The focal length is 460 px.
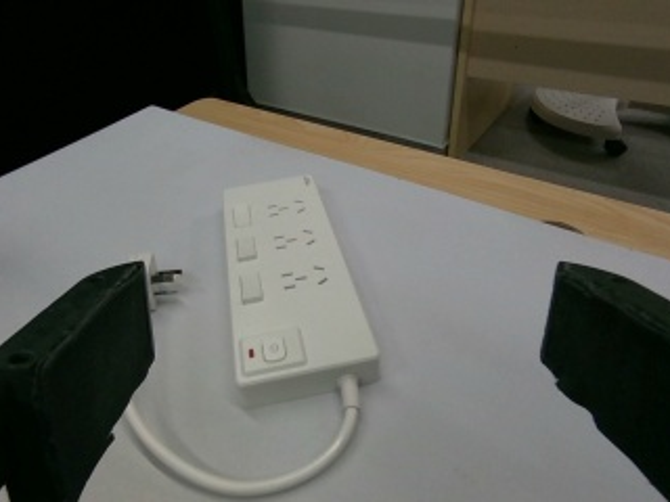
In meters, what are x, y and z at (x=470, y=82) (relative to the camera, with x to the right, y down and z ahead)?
(0.433, -0.543, 1.493)

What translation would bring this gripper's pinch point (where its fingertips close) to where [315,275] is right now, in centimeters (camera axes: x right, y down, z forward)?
(-1.6, 1.0, 20.8)

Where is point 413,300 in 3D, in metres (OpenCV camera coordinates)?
(0.056, 0.035, 0.331)

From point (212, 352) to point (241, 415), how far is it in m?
0.054

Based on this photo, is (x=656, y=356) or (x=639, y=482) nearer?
(x=656, y=356)

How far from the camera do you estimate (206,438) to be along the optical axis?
257 millimetres

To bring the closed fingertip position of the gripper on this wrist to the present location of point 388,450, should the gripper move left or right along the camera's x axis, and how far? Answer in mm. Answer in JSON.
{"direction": "right", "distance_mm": 27}

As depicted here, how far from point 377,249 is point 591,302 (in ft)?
0.962

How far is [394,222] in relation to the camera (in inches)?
15.86

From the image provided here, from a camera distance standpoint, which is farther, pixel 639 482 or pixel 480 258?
pixel 480 258

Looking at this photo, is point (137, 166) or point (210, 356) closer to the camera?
point (210, 356)

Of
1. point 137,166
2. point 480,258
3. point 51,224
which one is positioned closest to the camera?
point 480,258

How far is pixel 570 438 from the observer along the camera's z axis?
0.250m

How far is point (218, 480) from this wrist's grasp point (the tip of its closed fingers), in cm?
17.5

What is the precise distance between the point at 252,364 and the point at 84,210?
0.974 feet

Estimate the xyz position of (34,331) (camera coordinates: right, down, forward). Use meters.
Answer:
(-0.044, 0.012, 0.063)

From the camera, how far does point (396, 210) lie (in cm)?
41.7

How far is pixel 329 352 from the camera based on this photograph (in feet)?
0.887

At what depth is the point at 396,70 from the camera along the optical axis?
5.059 feet

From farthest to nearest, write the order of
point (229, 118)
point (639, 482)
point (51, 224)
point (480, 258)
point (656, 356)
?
point (229, 118) → point (51, 224) → point (480, 258) → point (639, 482) → point (656, 356)

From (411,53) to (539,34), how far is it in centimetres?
37.3

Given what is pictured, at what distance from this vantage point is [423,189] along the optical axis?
440mm

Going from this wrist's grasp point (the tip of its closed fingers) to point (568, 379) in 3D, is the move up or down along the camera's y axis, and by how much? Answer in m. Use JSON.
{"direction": "down", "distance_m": 0.018}

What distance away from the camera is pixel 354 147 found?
554mm

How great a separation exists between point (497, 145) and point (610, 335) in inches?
71.48

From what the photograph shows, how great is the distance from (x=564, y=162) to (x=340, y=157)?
1371 millimetres

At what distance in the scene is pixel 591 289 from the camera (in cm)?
8.4
